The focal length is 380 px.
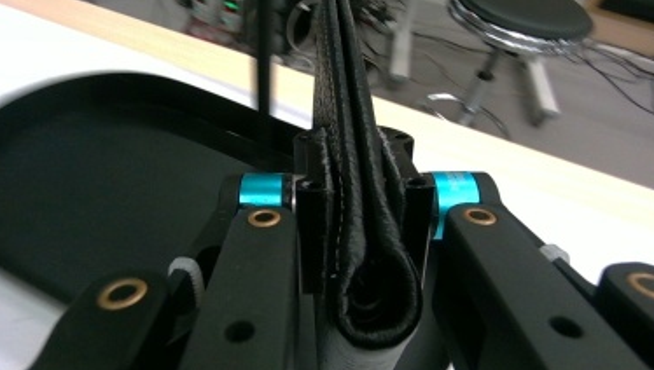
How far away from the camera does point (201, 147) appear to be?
26.4cm

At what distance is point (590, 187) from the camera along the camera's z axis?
308 millimetres

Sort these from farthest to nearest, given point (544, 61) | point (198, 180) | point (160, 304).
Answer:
point (544, 61), point (198, 180), point (160, 304)

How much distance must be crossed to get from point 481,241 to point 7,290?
0.732 feet

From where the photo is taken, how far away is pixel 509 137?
4.562 feet

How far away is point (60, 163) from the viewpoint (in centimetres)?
23.9

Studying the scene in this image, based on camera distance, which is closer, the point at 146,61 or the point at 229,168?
the point at 229,168

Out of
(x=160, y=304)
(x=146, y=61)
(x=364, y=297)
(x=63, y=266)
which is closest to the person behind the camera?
(x=160, y=304)

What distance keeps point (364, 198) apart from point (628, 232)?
0.279m

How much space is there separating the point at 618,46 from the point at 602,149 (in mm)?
1005

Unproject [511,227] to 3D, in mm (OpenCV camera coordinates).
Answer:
(36, 8, 74)

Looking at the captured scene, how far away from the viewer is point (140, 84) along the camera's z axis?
0.266 meters

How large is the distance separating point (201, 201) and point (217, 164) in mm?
32

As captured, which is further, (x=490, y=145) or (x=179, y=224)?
(x=490, y=145)

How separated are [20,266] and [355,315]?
203mm

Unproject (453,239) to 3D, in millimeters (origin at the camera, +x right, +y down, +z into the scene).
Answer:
(25, 11, 75)

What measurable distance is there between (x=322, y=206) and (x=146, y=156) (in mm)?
208

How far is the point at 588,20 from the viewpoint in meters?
0.840

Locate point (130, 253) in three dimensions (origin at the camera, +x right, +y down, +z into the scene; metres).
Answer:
(-0.108, 0.038, 0.207)

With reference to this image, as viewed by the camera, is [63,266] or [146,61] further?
[146,61]

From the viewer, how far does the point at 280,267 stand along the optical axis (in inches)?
2.51

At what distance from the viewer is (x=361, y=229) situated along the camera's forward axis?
81mm

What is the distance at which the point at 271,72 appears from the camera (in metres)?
0.215
